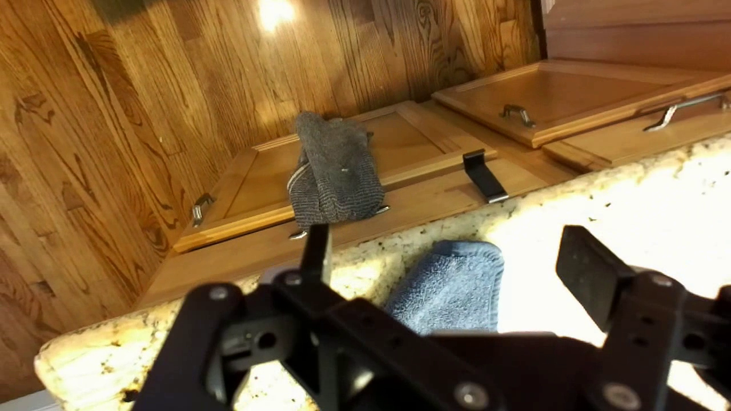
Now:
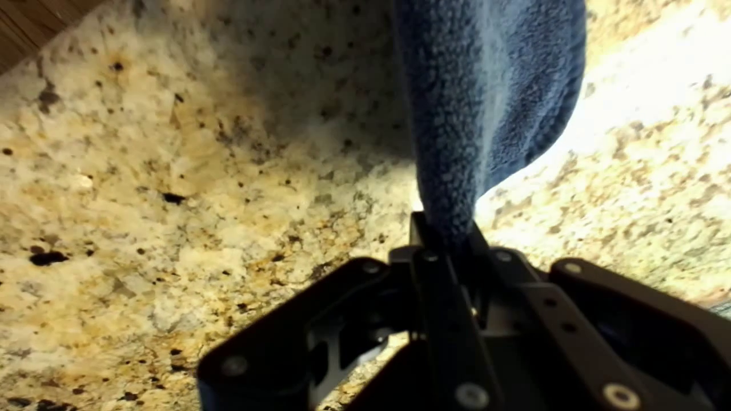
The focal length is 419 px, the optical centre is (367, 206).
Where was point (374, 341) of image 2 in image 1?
on the gripper
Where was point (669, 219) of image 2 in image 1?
out of view
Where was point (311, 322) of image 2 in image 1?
on the gripper
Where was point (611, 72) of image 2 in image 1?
hidden
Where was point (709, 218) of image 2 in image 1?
out of view
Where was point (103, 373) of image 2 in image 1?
out of view
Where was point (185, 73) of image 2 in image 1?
hidden
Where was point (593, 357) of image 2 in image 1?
on the gripper
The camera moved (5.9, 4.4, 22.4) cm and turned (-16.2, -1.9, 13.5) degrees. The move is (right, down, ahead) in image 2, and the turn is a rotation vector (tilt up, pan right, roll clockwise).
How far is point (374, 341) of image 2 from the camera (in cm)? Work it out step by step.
Same point in image 1: it moves with the camera, so can't triangulate
Estimated depth ≈ 12.4 cm
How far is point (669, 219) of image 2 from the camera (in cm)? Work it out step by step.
Same point in image 1: out of view, so can't triangulate
Estimated depth ≈ 31.6 cm
